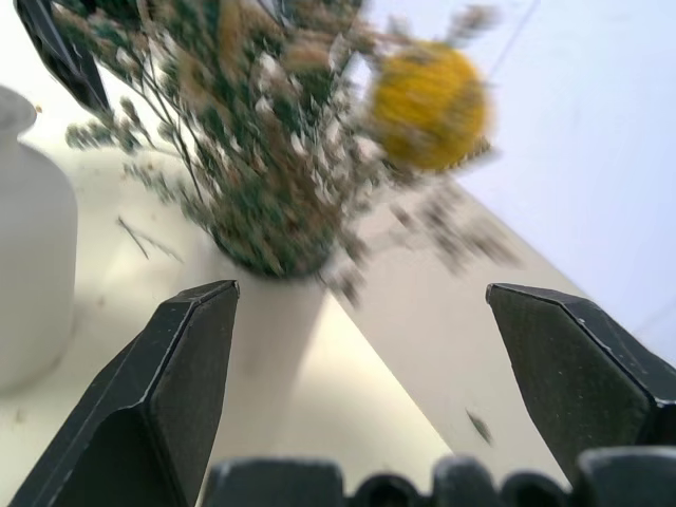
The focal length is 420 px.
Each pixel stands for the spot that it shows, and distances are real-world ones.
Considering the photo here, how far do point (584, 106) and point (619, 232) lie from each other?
6.82 inches

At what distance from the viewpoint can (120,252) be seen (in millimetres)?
313

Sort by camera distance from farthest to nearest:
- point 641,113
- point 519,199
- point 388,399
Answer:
1. point 519,199
2. point 641,113
3. point 388,399

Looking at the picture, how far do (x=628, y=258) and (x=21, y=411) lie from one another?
2.048ft

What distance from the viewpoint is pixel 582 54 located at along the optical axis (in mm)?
548

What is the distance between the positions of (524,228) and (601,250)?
104 millimetres

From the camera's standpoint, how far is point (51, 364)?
0.23m

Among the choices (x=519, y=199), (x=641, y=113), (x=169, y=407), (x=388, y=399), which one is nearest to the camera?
(x=169, y=407)

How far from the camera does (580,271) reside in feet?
1.87

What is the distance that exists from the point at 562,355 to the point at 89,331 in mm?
264

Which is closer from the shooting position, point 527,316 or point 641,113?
point 527,316

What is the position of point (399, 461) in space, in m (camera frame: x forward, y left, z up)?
(0.281, -0.045, -0.141)

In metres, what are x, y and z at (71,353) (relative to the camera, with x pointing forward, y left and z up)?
(0.240, 0.152, -0.058)

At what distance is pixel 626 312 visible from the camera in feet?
1.75

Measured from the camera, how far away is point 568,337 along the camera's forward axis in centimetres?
7.3

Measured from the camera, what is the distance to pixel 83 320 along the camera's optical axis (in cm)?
25.8

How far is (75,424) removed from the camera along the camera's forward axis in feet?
0.18

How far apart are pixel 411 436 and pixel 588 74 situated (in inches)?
20.50

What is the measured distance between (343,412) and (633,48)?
553 mm

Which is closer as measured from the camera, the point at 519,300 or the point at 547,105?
the point at 519,300

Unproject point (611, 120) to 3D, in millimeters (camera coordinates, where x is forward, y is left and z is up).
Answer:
(531, -354, 168)

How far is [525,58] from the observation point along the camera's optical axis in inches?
23.49
